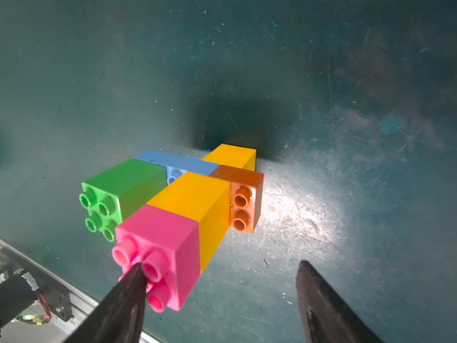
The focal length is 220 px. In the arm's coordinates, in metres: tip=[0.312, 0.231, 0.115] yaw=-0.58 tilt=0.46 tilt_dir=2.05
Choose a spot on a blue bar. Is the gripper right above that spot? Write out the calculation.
Blue bar: at (176, 159)
Where the gripper would land: (240, 230)
Gap right in the picture ≈ -0.052 m
Gap up in the picture ≈ 0.030 m
Picture right, in the arm's axes = (cos(yaw), sin(yaw)) = (cos(-0.58), sin(-0.58)) = (0.836, -0.548)
Picture up, in the arm's axes = (-sin(yaw), cos(yaw)) = (0.548, 0.836)
Move = gap right × picture right + gap up × picture up = -0.052 × (0.836, -0.548) + 0.030 × (0.548, 0.836) = (-0.027, 0.054) m
Target = tip + move = (0.312, 0.231) + (-0.027, 0.054) = (0.285, 0.285) m
Length of the move = √((-0.027)² + 0.054²) = 0.060 m
Lined up (within 0.02 m)? 0.060 ≥ 0.02, so no
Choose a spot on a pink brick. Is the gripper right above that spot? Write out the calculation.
Pink brick: at (167, 240)
Where the gripper would land: (240, 230)
Gap right in the picture ≈ -0.015 m
Gap up in the picture ≈ 0.021 m, ignoring height (the point only appears below the landing spot because of the viewpoint)
Picture right, in the arm's axes = (cos(yaw), sin(yaw)) = (cos(-0.58), sin(-0.58)) = (0.836, -0.548)
Picture up, in the arm's axes = (-sin(yaw), cos(yaw)) = (0.548, 0.836)
Move = gap right × picture right + gap up × picture up = -0.015 × (0.836, -0.548) + 0.021 × (0.548, 0.836) = (-0.001, 0.026) m
Target = tip + move = (0.312, 0.231) + (-0.001, 0.026) = (0.311, 0.257) m
Length of the move = √((-0.001)² + 0.026²) = 0.026 m
Lined up (within 0.02 m)? 0.026 ≥ 0.02, so no
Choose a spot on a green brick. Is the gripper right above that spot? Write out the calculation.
Green brick: at (129, 180)
Where the gripper would land: (240, 230)
Gap right in the picture ≈ -0.062 m
Gap up in the picture ≈ 0.026 m
Picture right, in the arm's axes = (cos(yaw), sin(yaw)) = (cos(-0.58), sin(-0.58)) = (0.836, -0.548)
Picture up, in the arm's axes = (-sin(yaw), cos(yaw)) = (0.548, 0.836)
Move = gap right × picture right + gap up × picture up = -0.062 × (0.836, -0.548) + 0.026 × (0.548, 0.836) = (-0.038, 0.056) m
Target = tip + move = (0.312, 0.231) + (-0.038, 0.056) = (0.274, 0.287) m
Length of the move = √((-0.038)² + 0.056²) = 0.068 m
Lined up (within 0.02 m)? 0.068 ≥ 0.02, so no
